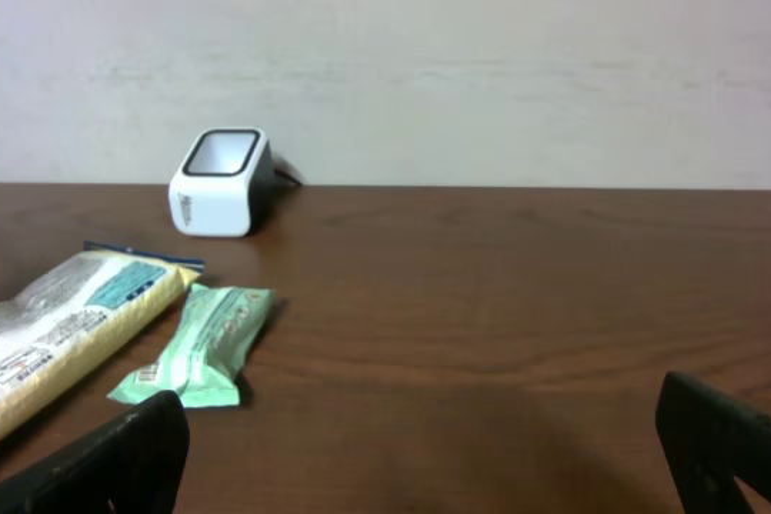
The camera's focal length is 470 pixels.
[INFO] gripper lateral delta to the packet at pixel <34, 340> (cm): left by 24.9
[INFO] tool tip to the pale green pouch at pixel <200, 363> along axis (cm): 15.8
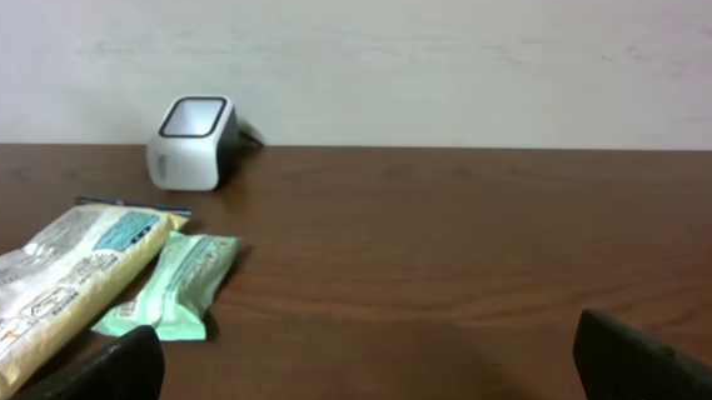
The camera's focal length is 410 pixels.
[INFO] gripper lateral delta to the packet at pixel <38, 291> (cm): left by 23.3
[INFO] tool tip to the packet at pixel <38, 291> along axis (cm): 16.6
